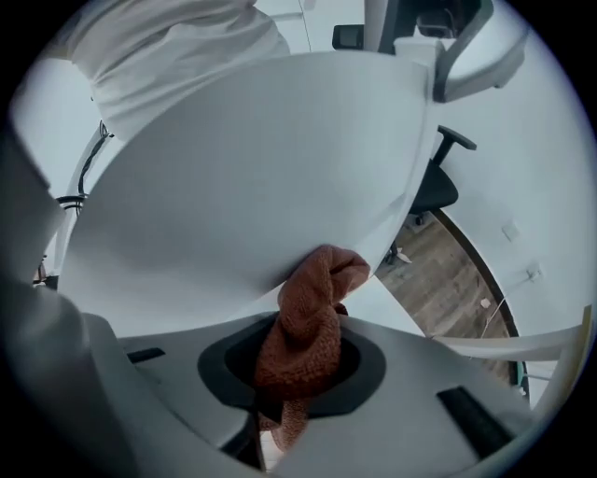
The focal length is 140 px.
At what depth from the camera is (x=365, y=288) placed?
1.139 ft

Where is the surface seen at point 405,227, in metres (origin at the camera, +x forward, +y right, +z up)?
(0.777, 0.680, 0.068)

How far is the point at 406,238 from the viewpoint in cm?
74.7

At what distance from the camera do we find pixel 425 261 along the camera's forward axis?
2.167 feet

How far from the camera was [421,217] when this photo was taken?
0.75 meters

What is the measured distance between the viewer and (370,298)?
1.088 ft

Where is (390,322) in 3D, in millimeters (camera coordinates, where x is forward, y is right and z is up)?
(289, 232, -216)

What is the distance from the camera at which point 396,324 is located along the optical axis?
0.927 feet

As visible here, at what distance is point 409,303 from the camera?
1.964 ft

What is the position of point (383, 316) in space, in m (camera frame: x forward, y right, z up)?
(0.301, 0.216, -0.203)

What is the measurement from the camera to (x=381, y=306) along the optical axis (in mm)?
313

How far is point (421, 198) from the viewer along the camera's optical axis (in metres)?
0.42
